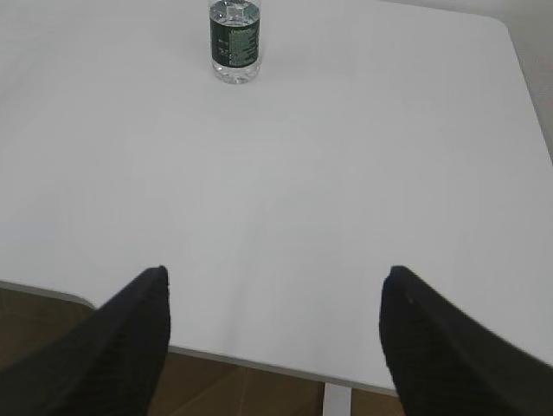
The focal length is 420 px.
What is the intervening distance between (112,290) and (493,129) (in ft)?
1.500

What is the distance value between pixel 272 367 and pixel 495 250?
23.9 cm

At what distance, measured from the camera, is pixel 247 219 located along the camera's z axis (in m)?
0.408

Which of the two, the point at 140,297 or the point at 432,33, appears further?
the point at 432,33

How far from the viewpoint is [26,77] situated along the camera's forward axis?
0.504 m

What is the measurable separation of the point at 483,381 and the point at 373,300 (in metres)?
0.307

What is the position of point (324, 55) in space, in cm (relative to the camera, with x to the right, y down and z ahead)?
(6.7, -21.0, 57.9)

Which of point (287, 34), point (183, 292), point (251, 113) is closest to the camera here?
point (183, 292)

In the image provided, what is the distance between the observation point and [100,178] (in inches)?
16.71

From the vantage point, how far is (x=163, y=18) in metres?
0.596

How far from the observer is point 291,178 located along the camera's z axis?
1.459 ft

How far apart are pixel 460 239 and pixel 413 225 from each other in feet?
0.150

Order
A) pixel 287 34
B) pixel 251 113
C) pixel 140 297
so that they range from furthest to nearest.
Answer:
pixel 287 34 > pixel 251 113 > pixel 140 297

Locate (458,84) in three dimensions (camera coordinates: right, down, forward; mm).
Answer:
(241, -164, 561)

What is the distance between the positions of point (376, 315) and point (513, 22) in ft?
1.937

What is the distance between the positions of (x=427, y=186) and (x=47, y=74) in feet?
1.513

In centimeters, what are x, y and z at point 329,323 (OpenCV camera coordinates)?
(4.3, 9.5, 35.3)

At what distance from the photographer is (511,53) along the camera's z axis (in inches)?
24.20

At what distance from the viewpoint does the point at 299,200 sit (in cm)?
42.7

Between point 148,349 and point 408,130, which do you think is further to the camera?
point 408,130

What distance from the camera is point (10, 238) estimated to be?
0.377m

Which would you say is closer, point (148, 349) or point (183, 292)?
point (148, 349)

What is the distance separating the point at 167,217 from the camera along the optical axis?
15.87 inches
